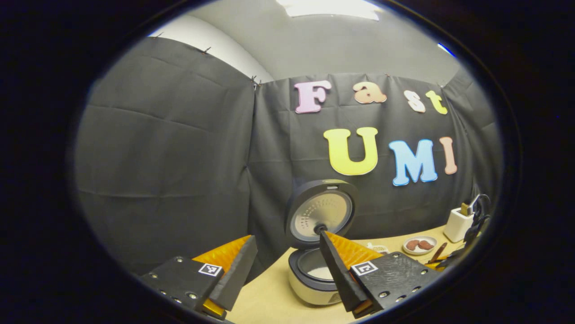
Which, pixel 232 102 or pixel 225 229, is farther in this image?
pixel 232 102

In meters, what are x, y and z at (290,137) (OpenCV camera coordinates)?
(0.016, -0.192, 0.975)

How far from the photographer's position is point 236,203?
85.1cm

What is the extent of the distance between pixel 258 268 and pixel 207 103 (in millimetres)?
1466

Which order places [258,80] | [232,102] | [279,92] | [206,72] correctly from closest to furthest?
[206,72] → [232,102] → [279,92] → [258,80]

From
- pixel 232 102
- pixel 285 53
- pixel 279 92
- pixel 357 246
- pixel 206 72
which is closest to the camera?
pixel 357 246

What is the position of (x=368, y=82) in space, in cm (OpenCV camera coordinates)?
(65.9, -75.0, 86.8)

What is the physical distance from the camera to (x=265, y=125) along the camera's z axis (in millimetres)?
1041

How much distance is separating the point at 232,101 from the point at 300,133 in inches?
22.57

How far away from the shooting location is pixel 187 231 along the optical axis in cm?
50.0

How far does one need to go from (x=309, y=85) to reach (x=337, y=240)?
1.22m

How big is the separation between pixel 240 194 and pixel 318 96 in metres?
0.98

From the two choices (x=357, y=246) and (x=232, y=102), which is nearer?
(x=357, y=246)

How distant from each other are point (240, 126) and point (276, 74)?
10.345ft

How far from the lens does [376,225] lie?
0.70 m

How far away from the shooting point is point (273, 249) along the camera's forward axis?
0.91m

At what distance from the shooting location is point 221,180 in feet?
2.54

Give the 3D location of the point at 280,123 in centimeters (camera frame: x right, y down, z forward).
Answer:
(-5.9, -32.4, 102.9)

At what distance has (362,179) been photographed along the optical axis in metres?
0.77

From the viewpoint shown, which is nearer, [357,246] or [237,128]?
[357,246]

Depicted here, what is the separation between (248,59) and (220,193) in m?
3.19

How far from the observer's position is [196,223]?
56.6cm

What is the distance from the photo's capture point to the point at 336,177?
0.83 m
